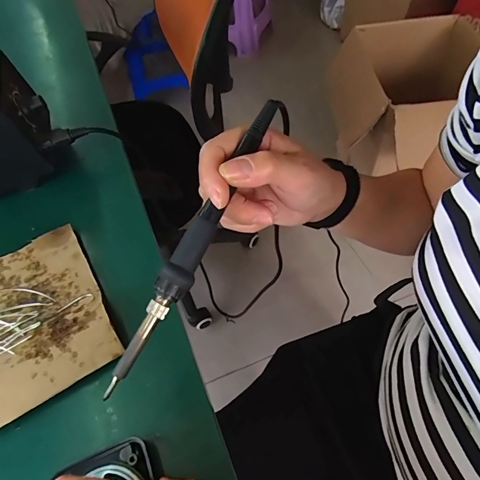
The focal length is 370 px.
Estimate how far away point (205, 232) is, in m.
0.225
